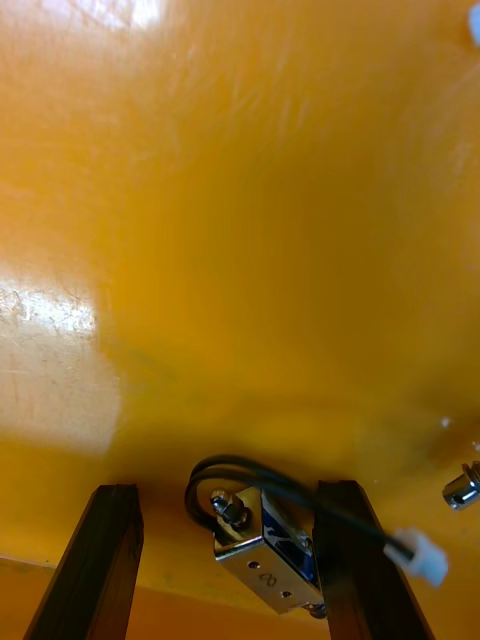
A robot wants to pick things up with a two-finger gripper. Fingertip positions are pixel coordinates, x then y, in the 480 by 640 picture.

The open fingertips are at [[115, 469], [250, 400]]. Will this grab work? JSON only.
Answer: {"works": false, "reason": "misses"}

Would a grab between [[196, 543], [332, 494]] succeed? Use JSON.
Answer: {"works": true}

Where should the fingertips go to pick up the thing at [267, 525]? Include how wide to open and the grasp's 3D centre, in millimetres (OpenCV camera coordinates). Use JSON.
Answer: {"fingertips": [[205, 548], [333, 500]], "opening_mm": 39, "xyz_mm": [9, 56, 101]}

